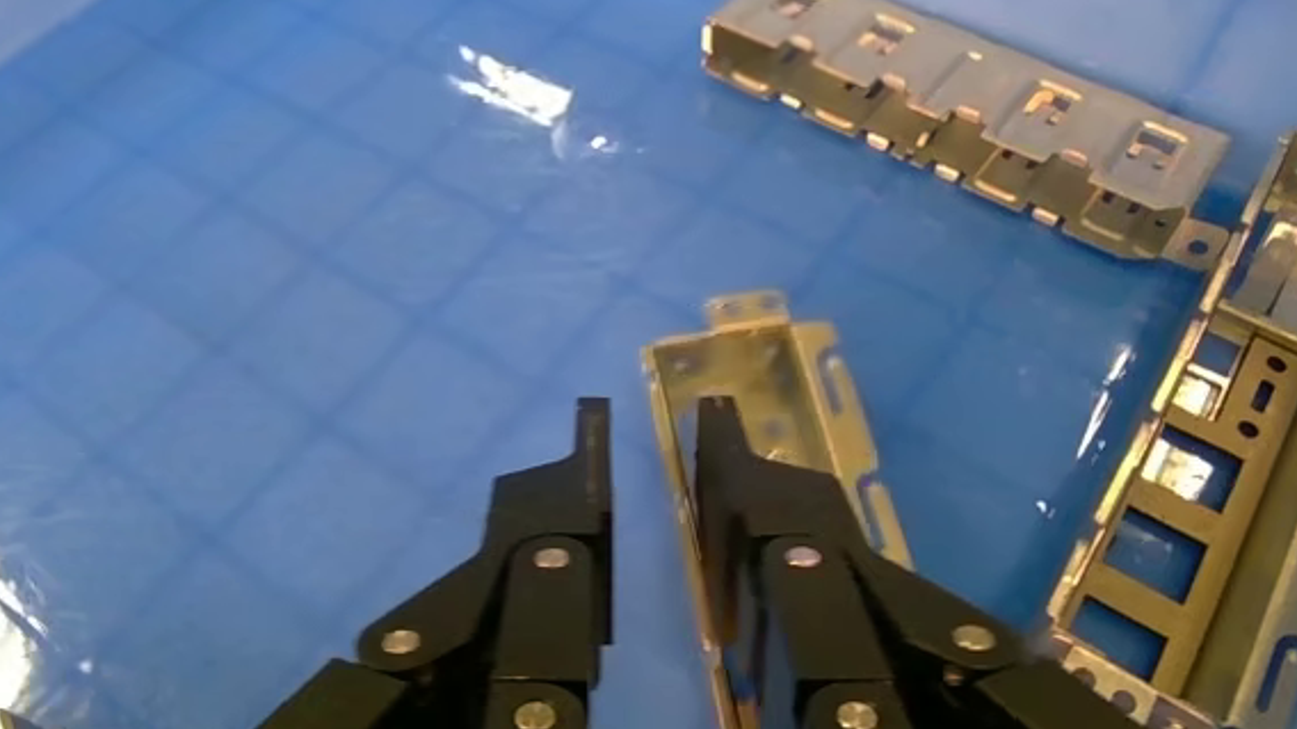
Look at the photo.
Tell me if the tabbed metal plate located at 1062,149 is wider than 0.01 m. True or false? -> true
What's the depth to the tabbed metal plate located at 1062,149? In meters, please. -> ~0.212 m
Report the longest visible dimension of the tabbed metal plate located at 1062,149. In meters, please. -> ~0.115 m
